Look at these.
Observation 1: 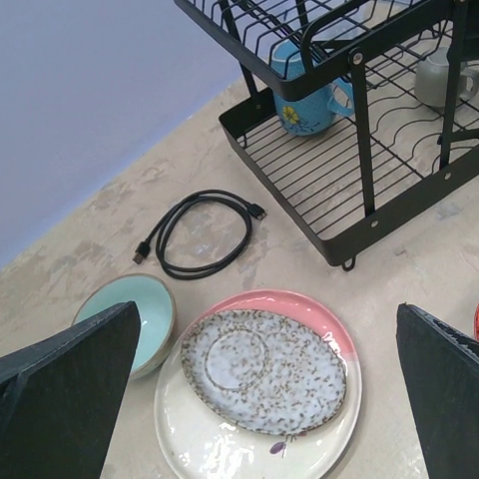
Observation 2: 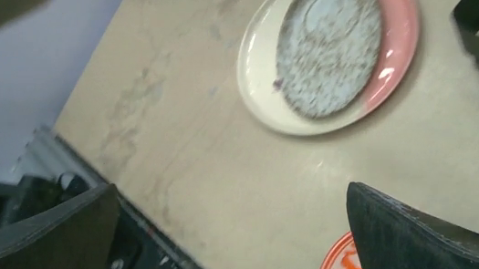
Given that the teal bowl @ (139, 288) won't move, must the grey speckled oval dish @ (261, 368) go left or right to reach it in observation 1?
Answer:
Left.
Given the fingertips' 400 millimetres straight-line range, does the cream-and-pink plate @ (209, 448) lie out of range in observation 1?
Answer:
No.
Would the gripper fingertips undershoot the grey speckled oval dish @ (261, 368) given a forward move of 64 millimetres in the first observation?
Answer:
Yes.
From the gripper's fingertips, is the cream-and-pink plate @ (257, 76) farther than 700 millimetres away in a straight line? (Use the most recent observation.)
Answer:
No.
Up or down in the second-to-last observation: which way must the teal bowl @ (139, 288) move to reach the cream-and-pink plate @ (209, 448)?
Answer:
Down.
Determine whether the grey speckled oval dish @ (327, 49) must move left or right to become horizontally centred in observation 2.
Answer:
Left.
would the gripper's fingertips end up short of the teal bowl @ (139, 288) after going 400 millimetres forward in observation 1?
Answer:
No.
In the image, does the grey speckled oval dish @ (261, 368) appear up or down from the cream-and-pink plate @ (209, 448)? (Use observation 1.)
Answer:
Up.
